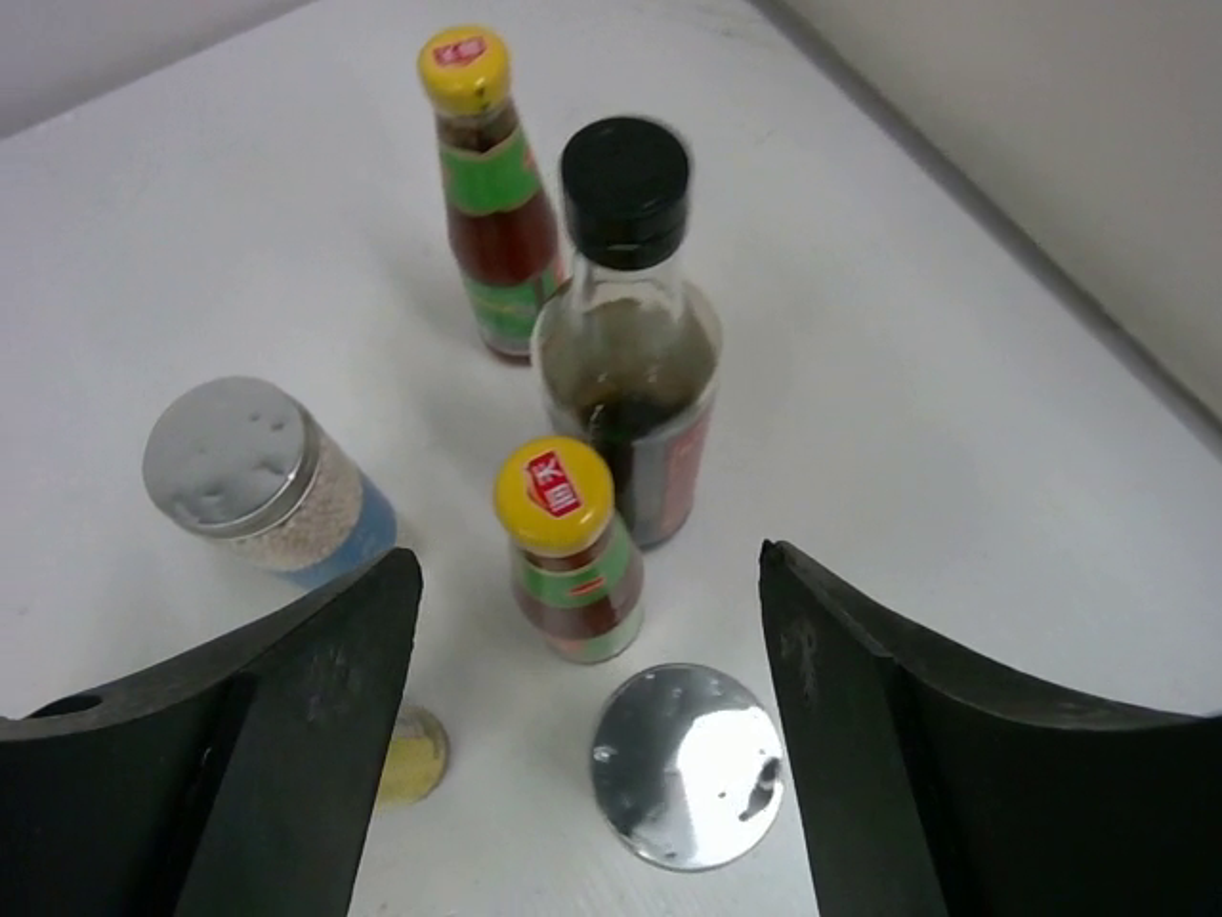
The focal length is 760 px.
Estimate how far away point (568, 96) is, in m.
0.502
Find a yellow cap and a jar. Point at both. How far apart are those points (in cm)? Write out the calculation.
Yellow cap: pixel (464, 58), depth ≈ 26.4 cm
Jar: pixel (243, 469), depth ≈ 25.2 cm
Gap in the image plane ≈ 16.1 cm
Depth gap = 26.4 - 25.2 = 1.2 cm
Straight-line distance = √(gap in the image plane² + depth gap²) = √(16.1² + 1.2²) = 16.1 cm
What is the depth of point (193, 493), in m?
0.249
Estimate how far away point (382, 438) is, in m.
0.415
